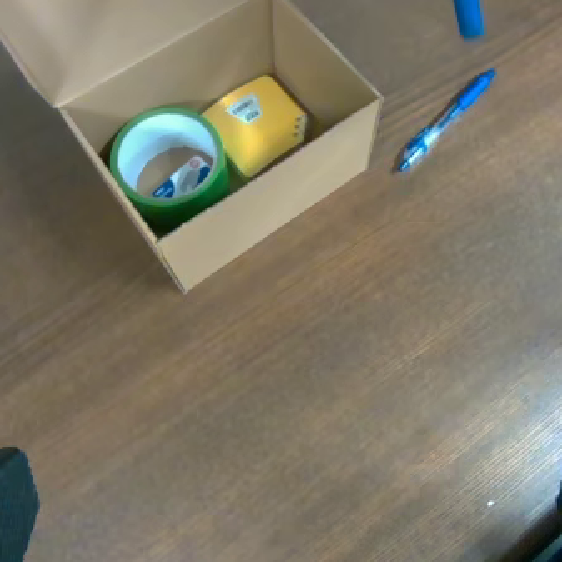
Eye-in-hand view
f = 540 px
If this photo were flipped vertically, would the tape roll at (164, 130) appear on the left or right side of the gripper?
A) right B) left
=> B) left
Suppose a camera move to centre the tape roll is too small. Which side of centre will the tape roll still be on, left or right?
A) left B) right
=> A) left
